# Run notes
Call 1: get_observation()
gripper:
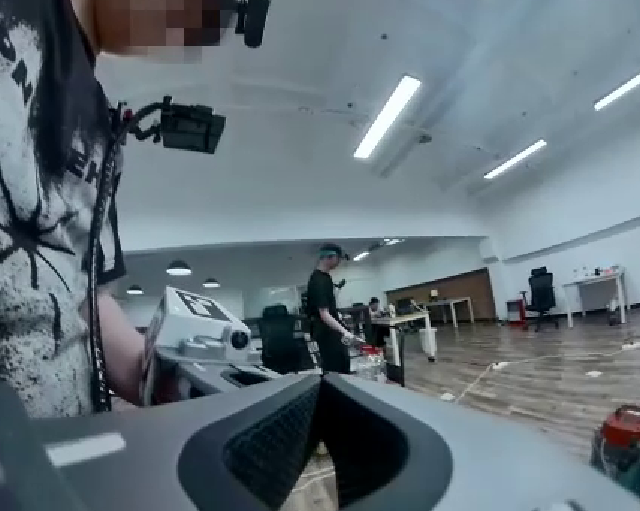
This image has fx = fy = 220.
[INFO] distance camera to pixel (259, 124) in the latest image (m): 2.83
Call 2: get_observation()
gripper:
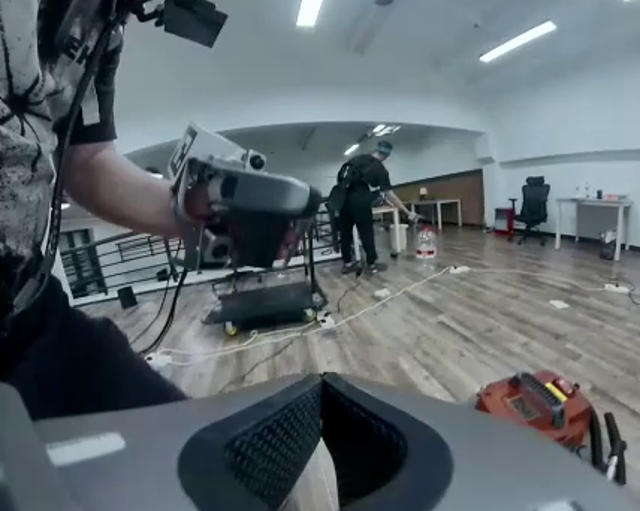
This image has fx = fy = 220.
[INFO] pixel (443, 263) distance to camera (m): 2.82
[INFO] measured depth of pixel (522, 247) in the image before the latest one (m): 3.82
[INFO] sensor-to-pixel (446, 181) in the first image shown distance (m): 4.23
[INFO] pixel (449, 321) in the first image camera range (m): 5.49
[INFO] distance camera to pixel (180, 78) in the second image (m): 2.46
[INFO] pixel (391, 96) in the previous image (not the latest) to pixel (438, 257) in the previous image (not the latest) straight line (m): 4.64
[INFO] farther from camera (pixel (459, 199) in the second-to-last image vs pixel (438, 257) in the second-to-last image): pixel (438, 257) in the second-to-last image
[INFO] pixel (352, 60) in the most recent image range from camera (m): 2.84
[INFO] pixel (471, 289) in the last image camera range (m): 1.92
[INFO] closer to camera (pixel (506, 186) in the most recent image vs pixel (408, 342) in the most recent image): pixel (408, 342) in the most recent image
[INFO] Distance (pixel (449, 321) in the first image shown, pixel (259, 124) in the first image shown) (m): 6.21
